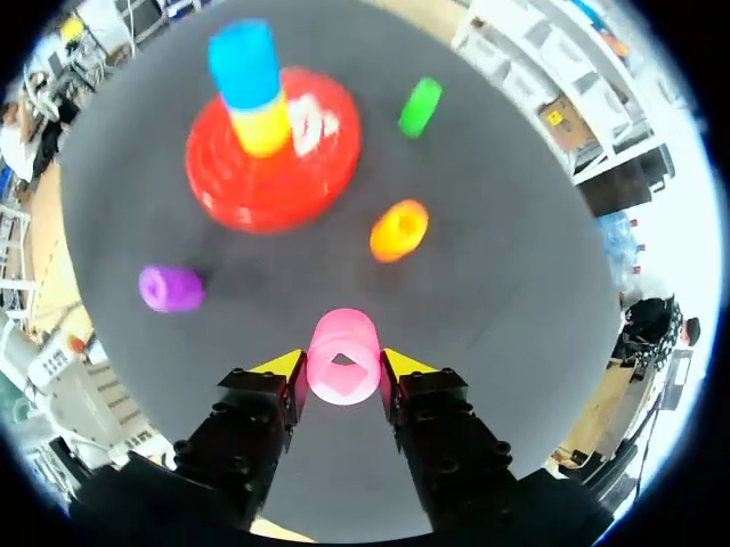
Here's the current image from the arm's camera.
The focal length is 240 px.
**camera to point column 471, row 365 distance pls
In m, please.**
Around 0.205 meters.

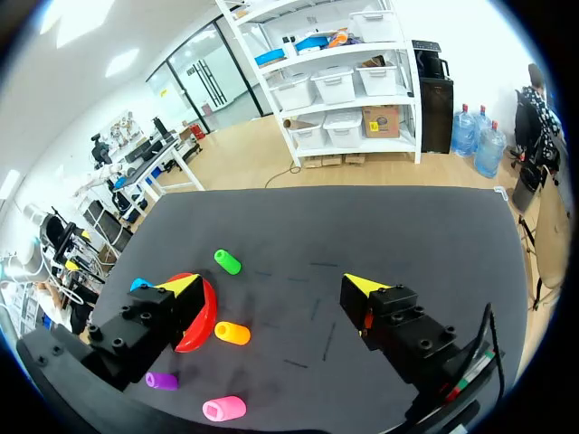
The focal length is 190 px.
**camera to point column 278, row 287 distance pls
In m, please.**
Around 0.292 meters.

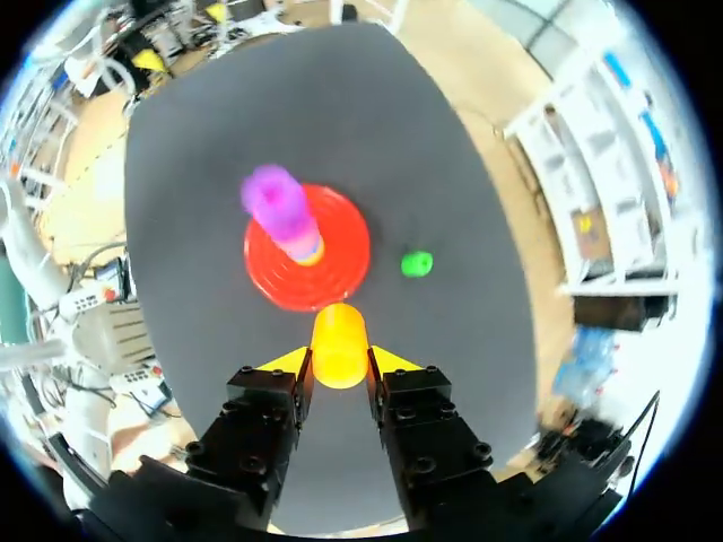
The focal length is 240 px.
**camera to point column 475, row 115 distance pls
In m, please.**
Around 1.150 meters.

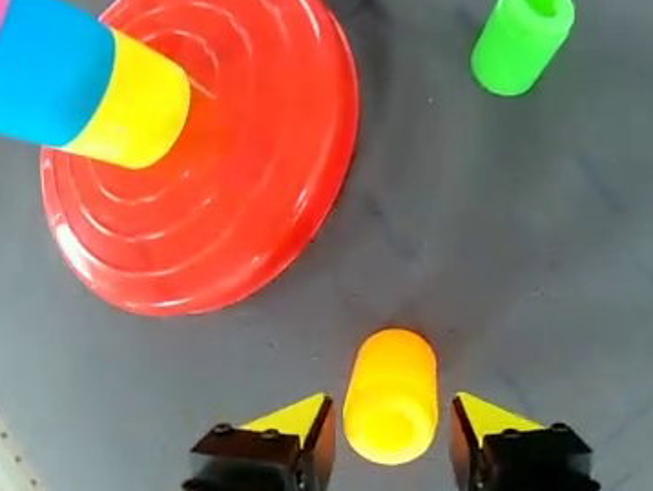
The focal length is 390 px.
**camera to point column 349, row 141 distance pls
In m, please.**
Around 0.142 meters.

